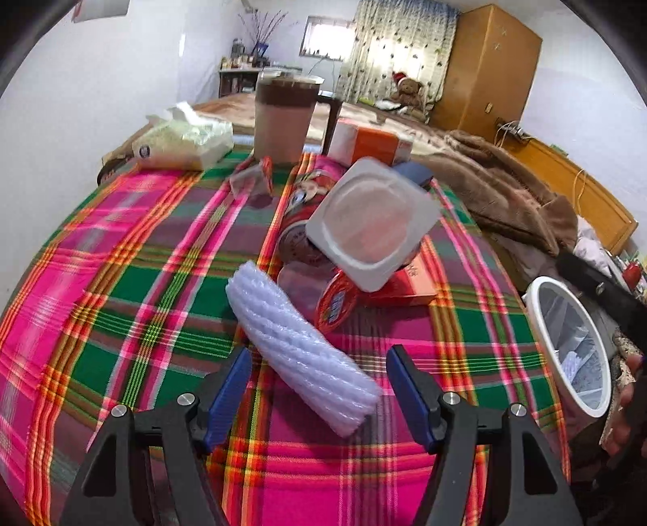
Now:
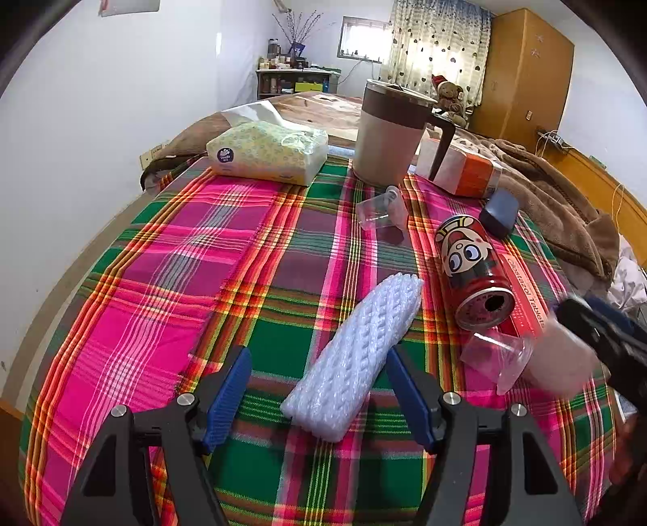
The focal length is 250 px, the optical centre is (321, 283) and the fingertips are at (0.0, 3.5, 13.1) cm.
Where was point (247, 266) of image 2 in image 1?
[134, 232]
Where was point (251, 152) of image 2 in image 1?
[162, 147]
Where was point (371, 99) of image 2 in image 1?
[260, 89]
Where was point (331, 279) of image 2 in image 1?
[189, 235]
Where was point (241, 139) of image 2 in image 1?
[156, 137]
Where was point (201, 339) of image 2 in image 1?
[92, 280]
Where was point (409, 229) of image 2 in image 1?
[281, 196]
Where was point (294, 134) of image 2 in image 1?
[196, 128]
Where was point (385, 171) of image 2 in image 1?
[278, 152]
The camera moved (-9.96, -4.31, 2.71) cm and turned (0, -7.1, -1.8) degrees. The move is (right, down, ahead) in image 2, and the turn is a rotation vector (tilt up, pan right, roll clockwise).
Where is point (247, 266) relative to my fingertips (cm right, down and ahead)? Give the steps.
Match in image 1: (134, 232)
Lens distortion: too large to triangulate
Depth ~ 18.3 cm
Right of the camera ~ -5.6 cm
Down from the camera ~ -1.3 cm
From the fingertips = (right, down, depth) - fingertips = (-5.6, -1.3, 18.3) - (0.0, 3.5, 13.1) = (-5.6, -4.8, 5.2) cm
Between the fingers? no
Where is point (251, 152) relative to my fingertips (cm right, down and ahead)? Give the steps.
Match in image 1: (162, 147)
Lens distortion: too large to triangulate
Depth ~ 25.0 cm
Right of the camera ~ -8.0 cm
Down from the camera ~ -15.1 cm
From the fingertips = (right, down, depth) - fingertips = (-8.0, -15.1, 25.0) - (0.0, 3.5, 13.1) = (-8.0, -18.6, 11.9) cm
Between the fingers? no
